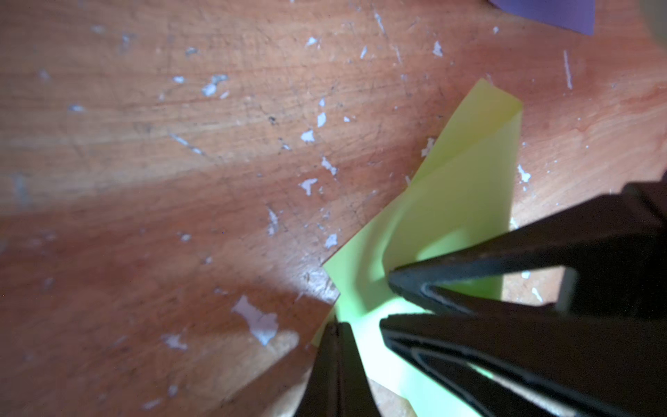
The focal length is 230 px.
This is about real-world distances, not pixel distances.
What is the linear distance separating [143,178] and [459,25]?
151 millimetres

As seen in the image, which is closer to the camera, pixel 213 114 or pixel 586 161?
pixel 213 114

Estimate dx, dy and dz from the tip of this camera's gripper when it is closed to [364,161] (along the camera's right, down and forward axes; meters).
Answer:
(0.012, -0.067, 0.003)

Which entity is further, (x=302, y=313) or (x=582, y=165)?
(x=582, y=165)

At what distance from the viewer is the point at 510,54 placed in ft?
0.46

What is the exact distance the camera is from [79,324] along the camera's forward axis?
6.2 centimetres

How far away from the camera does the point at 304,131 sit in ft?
0.28

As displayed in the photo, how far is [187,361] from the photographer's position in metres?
0.07

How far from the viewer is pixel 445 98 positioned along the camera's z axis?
0.12 metres

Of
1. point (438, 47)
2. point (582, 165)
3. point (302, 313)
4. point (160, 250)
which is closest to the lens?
point (160, 250)

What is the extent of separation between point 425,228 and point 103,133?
123 millimetres

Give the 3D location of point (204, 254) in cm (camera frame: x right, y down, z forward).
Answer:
(-4.2, 1.5, 7.4)

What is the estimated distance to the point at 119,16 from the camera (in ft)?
0.20

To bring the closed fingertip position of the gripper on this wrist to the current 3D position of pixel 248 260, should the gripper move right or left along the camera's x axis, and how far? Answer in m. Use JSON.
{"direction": "left", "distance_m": 0.030}

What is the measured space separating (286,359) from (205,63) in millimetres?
100

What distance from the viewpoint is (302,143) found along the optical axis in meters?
0.09

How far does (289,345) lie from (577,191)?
0.25m

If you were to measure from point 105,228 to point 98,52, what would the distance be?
0.04 metres

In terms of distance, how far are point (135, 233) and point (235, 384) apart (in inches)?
2.26

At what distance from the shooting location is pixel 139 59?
64 mm

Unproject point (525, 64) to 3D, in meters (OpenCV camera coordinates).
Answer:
(0.121, -0.082, 0.148)

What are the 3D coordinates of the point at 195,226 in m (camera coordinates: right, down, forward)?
(-0.044, 0.007, 0.073)

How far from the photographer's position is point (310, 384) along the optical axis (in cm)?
6.5

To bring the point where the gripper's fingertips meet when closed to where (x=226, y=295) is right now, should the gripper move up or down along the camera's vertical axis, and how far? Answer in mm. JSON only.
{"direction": "up", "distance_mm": 21}

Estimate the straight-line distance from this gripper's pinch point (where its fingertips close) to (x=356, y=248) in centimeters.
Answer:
3.4

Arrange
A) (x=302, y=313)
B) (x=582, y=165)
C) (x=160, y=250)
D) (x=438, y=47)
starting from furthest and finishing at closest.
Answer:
(x=582, y=165)
(x=438, y=47)
(x=302, y=313)
(x=160, y=250)

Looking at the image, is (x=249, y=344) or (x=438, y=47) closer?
(x=249, y=344)
